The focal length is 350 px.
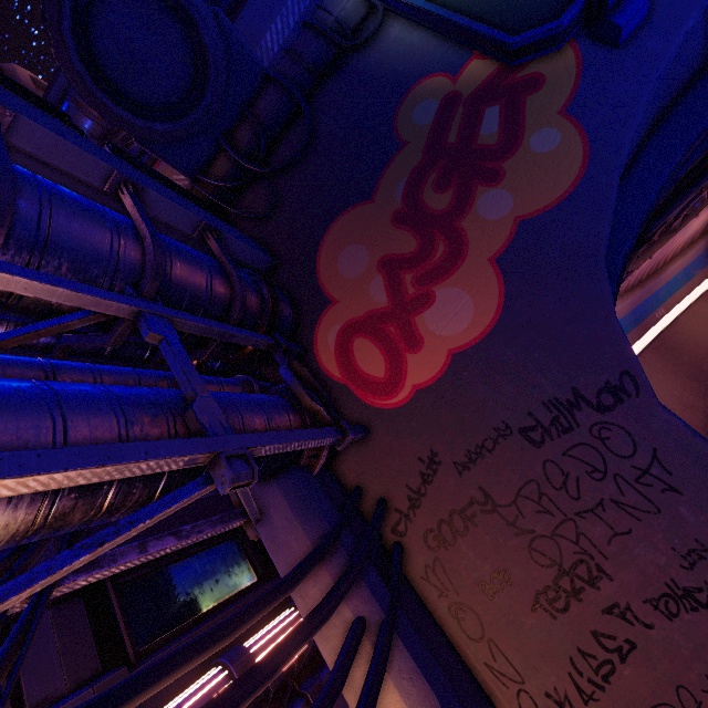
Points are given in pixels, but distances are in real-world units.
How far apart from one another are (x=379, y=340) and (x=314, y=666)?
7.05 meters

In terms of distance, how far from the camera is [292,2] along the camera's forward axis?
1155 centimetres

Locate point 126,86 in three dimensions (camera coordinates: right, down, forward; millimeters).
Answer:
(-3941, -4631, 6137)

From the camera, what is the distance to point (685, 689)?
4238 mm

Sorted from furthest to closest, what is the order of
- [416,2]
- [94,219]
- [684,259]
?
[684,259], [416,2], [94,219]

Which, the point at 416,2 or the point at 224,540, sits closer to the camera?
the point at 416,2

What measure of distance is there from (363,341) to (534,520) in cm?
402

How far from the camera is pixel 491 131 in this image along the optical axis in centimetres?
631

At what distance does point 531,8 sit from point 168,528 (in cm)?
1116

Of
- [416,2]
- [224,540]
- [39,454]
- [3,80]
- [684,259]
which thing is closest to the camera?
[39,454]

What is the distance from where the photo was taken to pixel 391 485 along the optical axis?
6223 mm

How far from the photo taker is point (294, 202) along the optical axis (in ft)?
26.9

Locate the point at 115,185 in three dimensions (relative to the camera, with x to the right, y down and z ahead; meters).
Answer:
(-3.44, -2.43, 5.11)

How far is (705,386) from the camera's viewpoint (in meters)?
26.2

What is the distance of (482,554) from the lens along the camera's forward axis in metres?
5.42

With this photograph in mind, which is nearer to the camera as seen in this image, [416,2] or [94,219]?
[94,219]

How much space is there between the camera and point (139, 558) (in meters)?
4.08

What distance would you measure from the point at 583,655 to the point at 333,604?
368 cm

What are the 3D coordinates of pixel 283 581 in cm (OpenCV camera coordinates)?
(-76, 245, 382)

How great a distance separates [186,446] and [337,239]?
18.2ft

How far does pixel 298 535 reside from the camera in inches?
197

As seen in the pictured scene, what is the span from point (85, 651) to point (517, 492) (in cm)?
680

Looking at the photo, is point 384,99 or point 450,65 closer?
point 450,65
